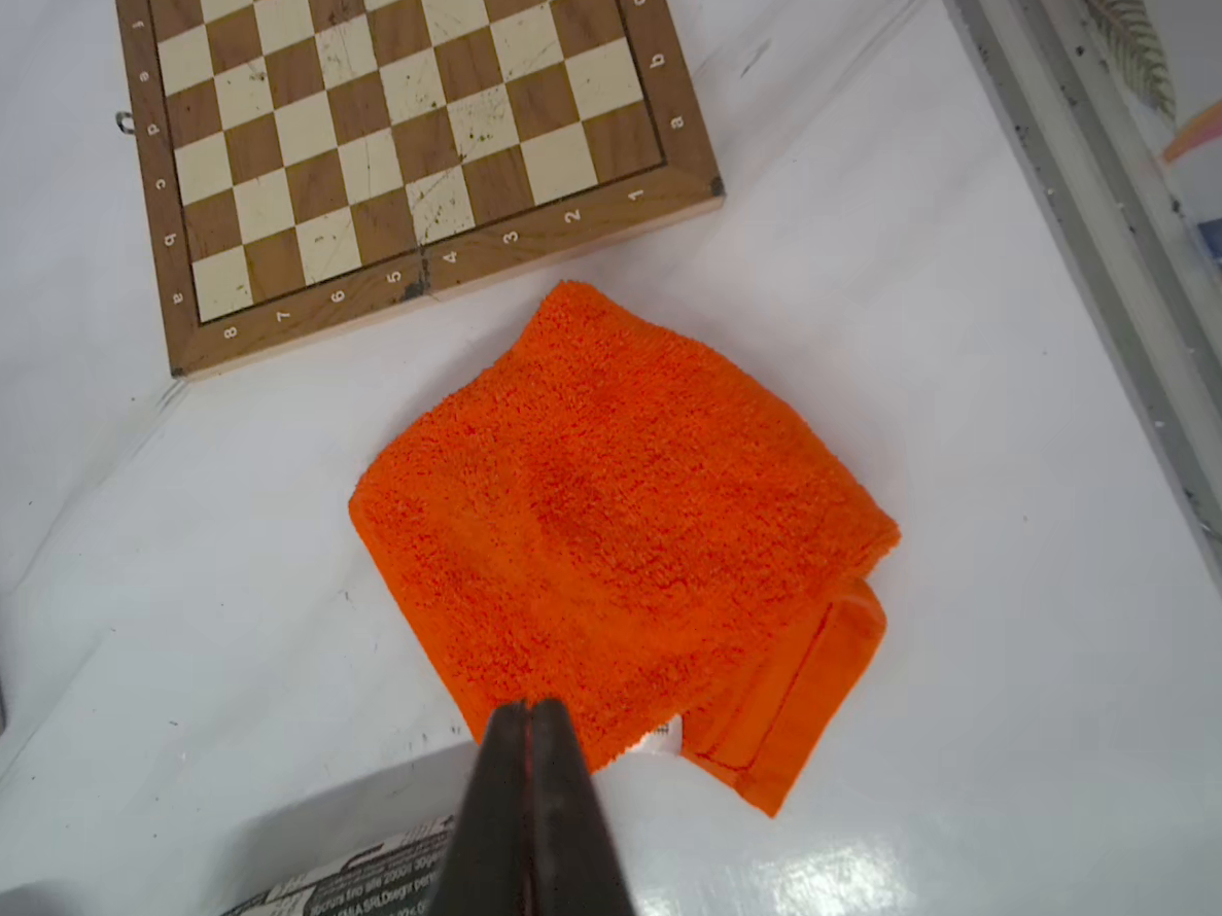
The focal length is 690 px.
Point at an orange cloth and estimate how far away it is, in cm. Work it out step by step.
Position in the image: (624, 540)
Opposite edges: (409, 429), (843, 696)
Apparent size = sqrt((843 - 409)^2 + (696 - 429)^2) = 510 px
True size ≈ 17.6 cm
Depth = focal length * true size / apparent size = 690 * 17.6 / 510 = 23.8 cm
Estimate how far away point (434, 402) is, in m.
0.288
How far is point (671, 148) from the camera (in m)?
0.265
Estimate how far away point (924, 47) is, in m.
0.265
